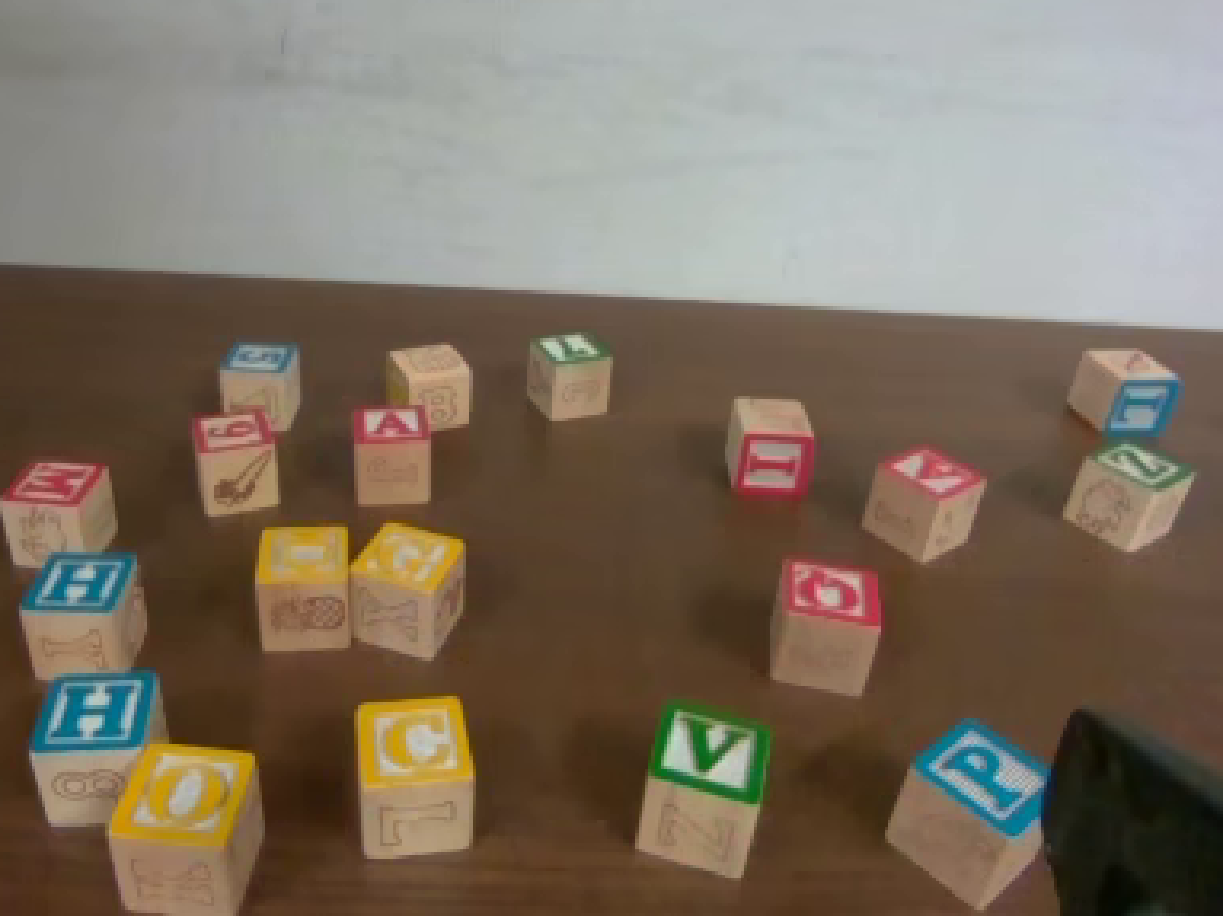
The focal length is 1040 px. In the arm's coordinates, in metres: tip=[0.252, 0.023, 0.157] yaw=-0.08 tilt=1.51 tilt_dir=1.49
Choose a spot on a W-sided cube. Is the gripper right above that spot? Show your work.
W-sided cube: pixel (707, 773)
Spot straight below the gripper: below the image
Error right in the image ≈ 0.067 m
Error up in the image ≈ 0.129 m
Image right, in the arm's axes = (cos(yaw), sin(yaw)) = (cos(-0.08), sin(-0.08)) = (0.997, -0.080)
Image up, in the arm's axes = (-sin(yaw), cos(yaw)) = (0.080, 0.997)
Move = error right * image right + error up * image up = 0.067 * (0.997, -0.080) + 0.129 * (0.080, 0.997) = (0.077, 0.123) m
Goal = tip + move = (0.252, 0.023) + (0.077, 0.123) = (0.329, 0.146) m
Distance to move = sqrt(0.077^2 + 0.123^2) = 0.145 m
Lined up (within 0.02 m)? 0.145 >= 0.02, so no
